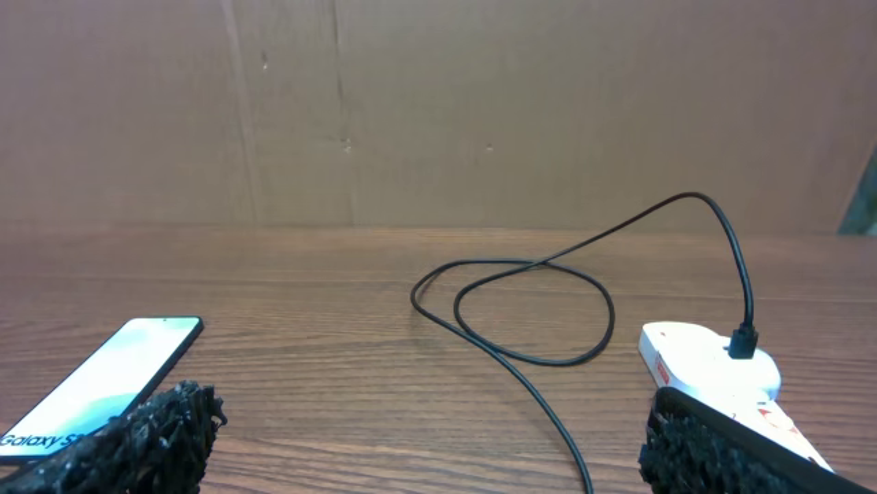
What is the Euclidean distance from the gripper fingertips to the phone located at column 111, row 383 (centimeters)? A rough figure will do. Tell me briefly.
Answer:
It's 37 cm.
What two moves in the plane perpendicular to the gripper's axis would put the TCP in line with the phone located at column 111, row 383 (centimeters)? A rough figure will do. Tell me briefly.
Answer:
Move 26 cm to the left and 18 cm down.
